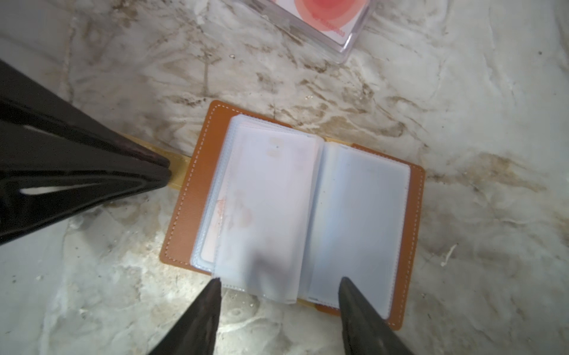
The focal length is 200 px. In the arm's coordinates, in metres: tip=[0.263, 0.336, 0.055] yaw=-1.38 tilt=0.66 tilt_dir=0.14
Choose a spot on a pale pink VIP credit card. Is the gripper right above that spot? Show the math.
Pale pink VIP credit card: at (332, 16)
Where the gripper would land: (276, 274)
Gap right in the image ≈ 0.039 m
Gap up in the image ≈ 0.158 m
Image right, in the arm's axes = (cos(yaw), sin(yaw)) = (cos(-1.38), sin(-1.38)) = (0.190, -0.982)
Image up, in the arm's axes = (-sin(yaw), cos(yaw)) = (0.982, 0.190)
Move = gap right * image right + gap up * image up = 0.039 * (0.190, -0.982) + 0.158 * (0.982, 0.190) = (0.163, -0.008) m
New position = tip + move = (0.263, 0.336) + (0.163, -0.008) = (0.426, 0.328) m
Length of the move = sqrt(0.163^2 + (-0.008)^2) = 0.163 m
Lined up (within 0.02 m)? 0.163 >= 0.02, so no
